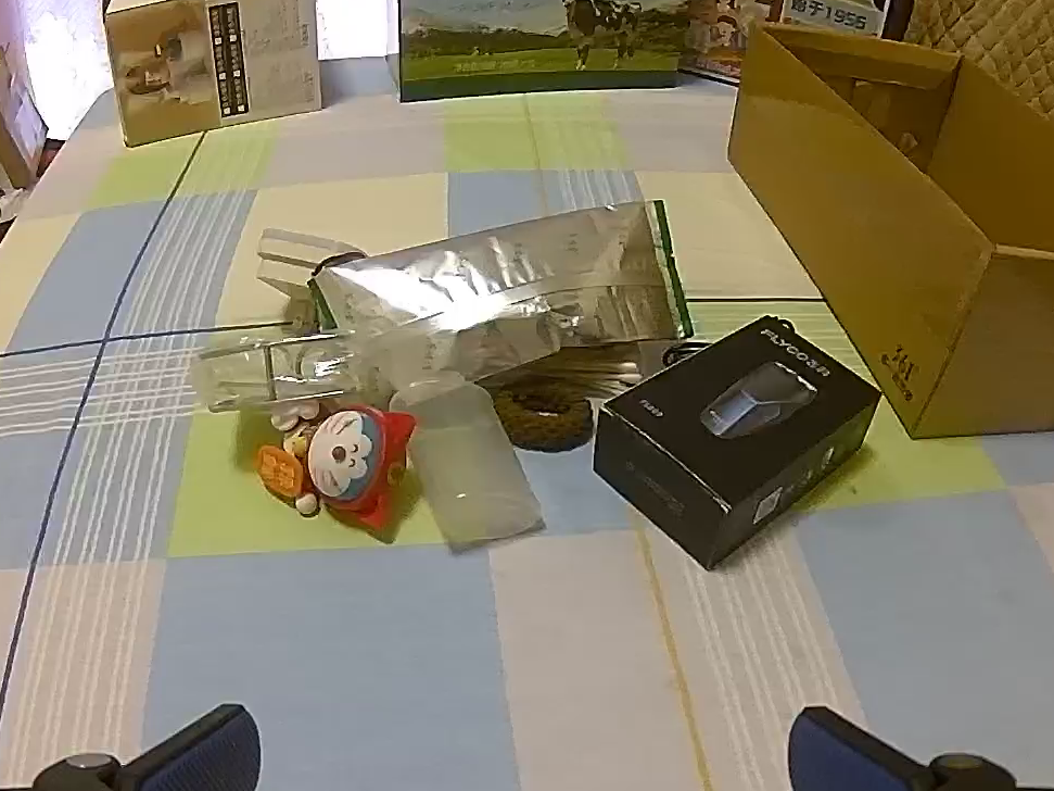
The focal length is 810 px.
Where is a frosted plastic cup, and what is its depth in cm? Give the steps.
Position in the image: (478, 466)
Opposite edges: (429, 380), (500, 541)
Span in the image = √((500 - 429)² + (541 - 380)²) = 176 px
Real span ≈ 8.5 cm
Distance from the camera = focal length · real span / span in the image = 810 · 8.5 / 176 = 39.1 cm
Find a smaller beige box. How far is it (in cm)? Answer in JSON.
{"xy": [211, 48], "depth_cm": 56.2}
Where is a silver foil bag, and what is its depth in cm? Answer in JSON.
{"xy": [506, 287], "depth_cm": 39.0}
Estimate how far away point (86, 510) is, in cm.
36.2
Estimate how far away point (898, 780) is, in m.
0.095
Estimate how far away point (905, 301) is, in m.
0.405
